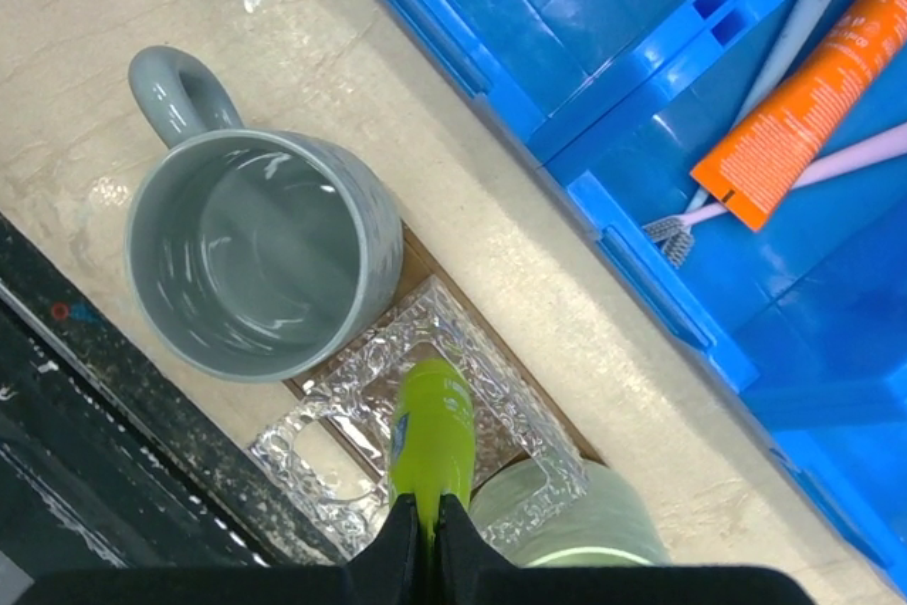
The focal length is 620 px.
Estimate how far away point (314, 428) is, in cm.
24.0
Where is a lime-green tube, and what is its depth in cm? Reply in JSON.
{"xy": [430, 428], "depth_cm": 18.0}
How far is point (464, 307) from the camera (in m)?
0.32
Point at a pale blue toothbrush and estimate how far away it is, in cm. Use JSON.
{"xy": [792, 29], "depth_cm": 29.7}
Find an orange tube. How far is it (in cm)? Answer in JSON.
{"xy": [806, 108], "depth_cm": 28.8}
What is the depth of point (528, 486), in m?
0.24
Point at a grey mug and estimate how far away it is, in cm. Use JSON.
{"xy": [246, 256], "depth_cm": 29.4}
